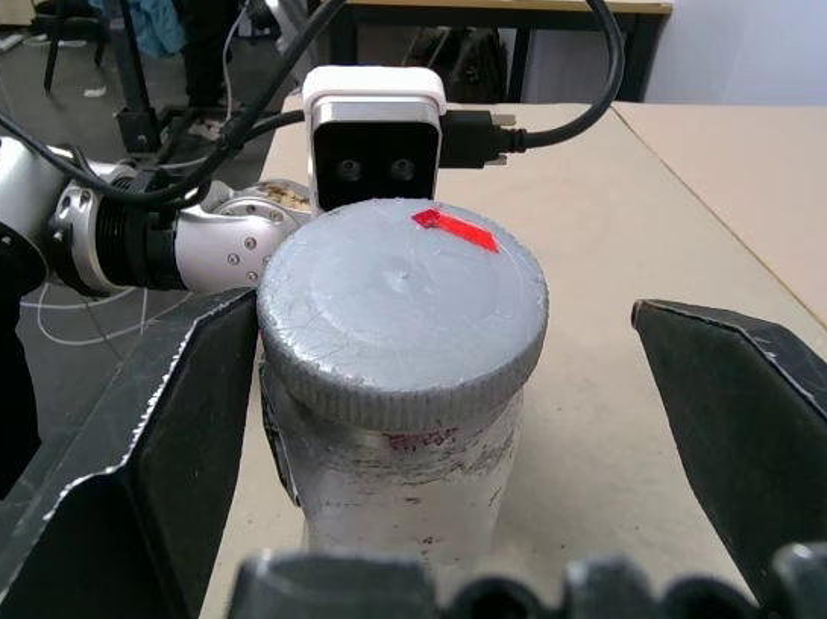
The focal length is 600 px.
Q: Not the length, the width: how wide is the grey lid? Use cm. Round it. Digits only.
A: 4
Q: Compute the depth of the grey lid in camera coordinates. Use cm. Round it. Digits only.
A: 8
